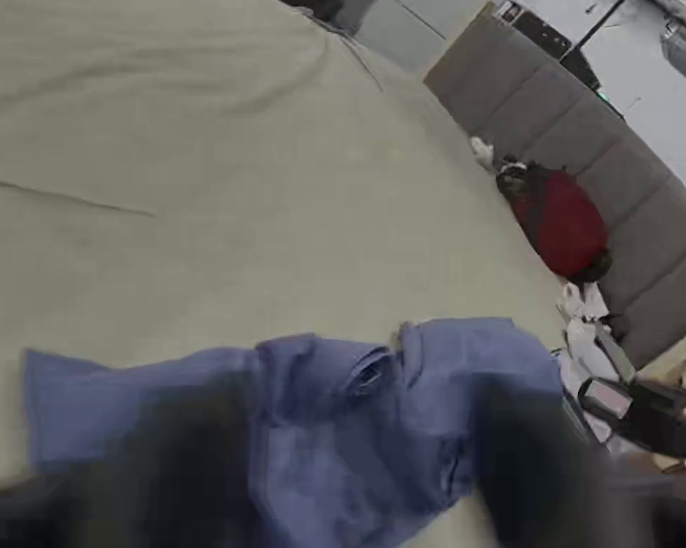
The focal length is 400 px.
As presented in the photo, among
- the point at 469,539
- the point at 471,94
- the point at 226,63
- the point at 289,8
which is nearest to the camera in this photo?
the point at 469,539

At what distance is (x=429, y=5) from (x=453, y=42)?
2.184 metres

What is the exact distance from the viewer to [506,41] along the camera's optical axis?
99.7cm

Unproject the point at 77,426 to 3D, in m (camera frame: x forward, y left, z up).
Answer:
(0.120, 0.096, -0.059)

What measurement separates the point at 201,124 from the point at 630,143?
95.2 cm

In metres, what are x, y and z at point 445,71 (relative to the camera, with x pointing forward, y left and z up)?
(1.160, -0.337, 0.660)

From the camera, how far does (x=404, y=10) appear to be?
2747 mm

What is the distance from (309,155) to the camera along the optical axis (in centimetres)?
45.6

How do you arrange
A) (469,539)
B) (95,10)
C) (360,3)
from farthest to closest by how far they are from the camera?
(360,3)
(95,10)
(469,539)

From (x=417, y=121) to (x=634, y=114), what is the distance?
5.885 meters

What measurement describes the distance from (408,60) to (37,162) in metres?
3.550

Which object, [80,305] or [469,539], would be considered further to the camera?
[469,539]

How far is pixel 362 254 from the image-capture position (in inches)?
15.80

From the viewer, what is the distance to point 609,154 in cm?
80.6

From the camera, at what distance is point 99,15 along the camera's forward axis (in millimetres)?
345

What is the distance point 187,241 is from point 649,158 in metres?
0.991

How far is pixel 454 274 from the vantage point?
50.2 cm

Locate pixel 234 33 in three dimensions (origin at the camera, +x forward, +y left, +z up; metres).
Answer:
(0.542, 0.180, 0.378)

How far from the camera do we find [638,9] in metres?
4.336

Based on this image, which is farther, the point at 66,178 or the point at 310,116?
the point at 310,116

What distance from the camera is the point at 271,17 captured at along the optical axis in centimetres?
70.9

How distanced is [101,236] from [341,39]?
95.4cm

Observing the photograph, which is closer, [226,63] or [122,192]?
[122,192]
